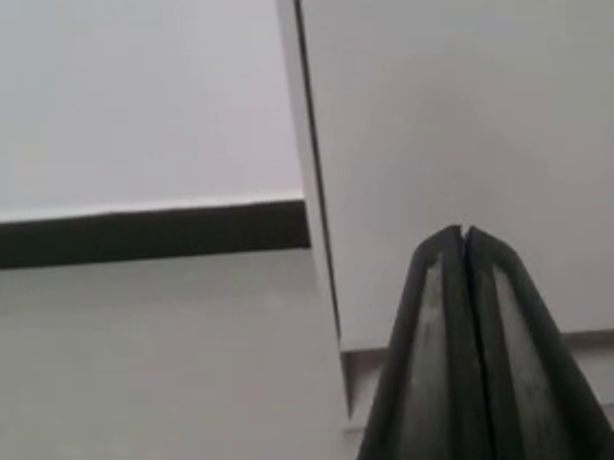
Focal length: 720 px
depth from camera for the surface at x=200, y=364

75.5 cm

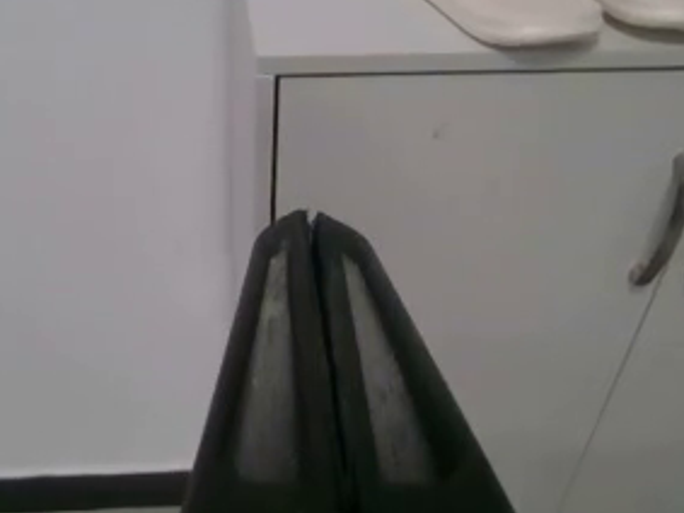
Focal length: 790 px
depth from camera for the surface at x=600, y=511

69.4 cm

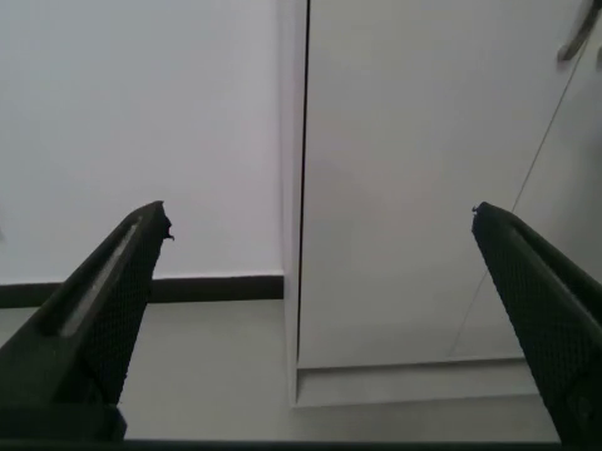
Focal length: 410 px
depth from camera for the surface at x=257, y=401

73.5 cm

